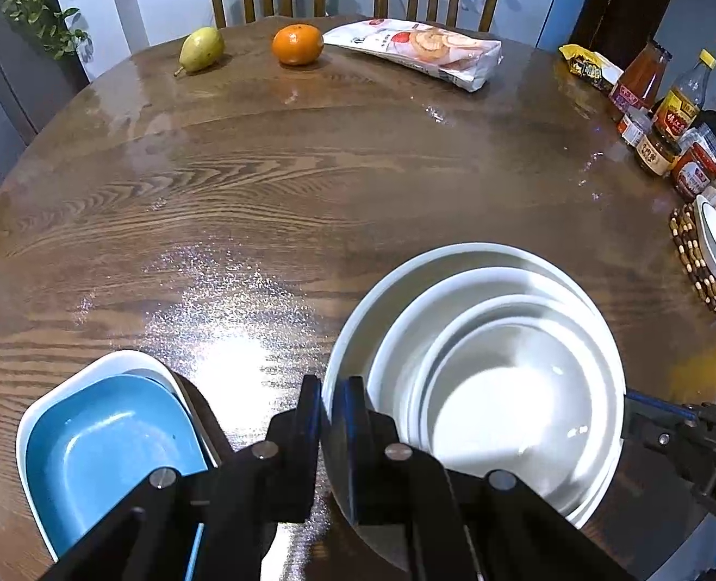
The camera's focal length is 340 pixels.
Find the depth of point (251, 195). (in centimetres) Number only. 23.6
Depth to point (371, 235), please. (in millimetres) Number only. 227
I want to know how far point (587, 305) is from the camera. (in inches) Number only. 5.0
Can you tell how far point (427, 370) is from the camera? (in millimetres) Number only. 117
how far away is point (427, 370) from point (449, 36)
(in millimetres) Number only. 397
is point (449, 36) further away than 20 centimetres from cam Yes
